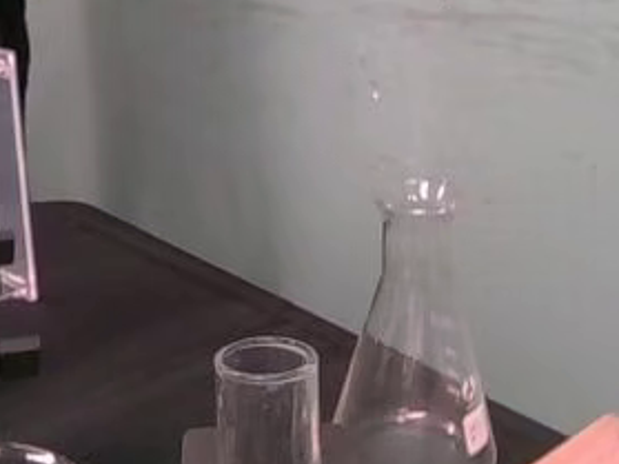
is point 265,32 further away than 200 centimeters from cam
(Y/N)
N
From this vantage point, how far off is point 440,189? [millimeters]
443 millimeters.
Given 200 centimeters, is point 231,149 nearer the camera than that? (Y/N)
Y
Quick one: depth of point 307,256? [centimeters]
109.9 centimeters.
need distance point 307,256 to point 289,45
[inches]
About 10.3 inches, straight-line.
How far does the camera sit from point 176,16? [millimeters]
About 1174 millimeters from the camera.
